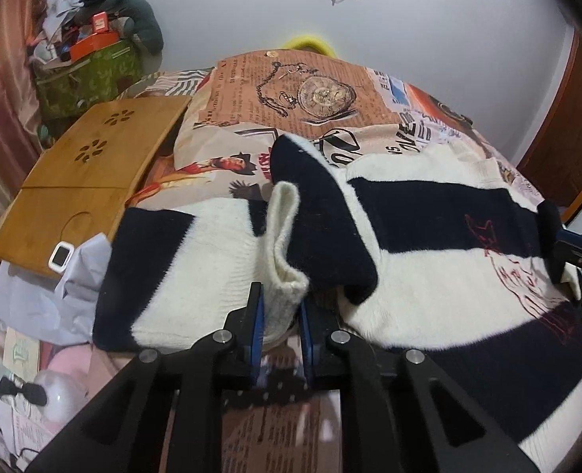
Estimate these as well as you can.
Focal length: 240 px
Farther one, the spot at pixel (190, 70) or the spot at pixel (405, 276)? the spot at pixel (190, 70)
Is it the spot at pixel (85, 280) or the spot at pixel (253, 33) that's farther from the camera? the spot at pixel (253, 33)
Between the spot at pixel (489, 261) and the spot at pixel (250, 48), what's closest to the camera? the spot at pixel (489, 261)
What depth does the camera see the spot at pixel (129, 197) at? 11.6 inches
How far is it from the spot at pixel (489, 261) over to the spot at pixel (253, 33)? 55.8 inches
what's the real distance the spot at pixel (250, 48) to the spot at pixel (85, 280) 54.0 inches
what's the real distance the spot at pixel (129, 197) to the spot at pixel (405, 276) 14.1 inches
